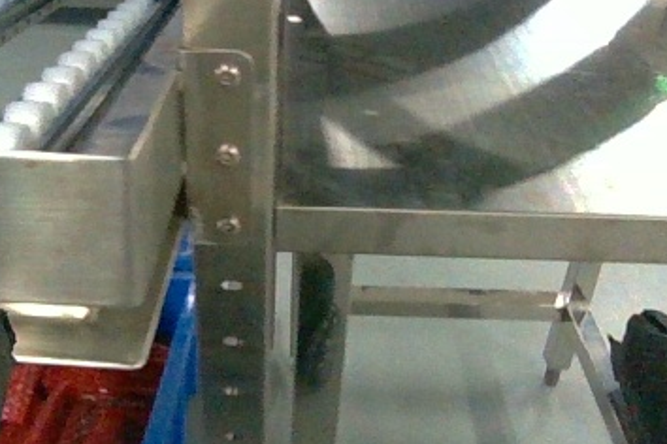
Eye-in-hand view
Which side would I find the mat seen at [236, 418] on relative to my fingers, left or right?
not in view
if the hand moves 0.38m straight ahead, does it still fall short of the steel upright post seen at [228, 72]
no
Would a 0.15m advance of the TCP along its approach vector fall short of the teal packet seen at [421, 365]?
no teal packet in view
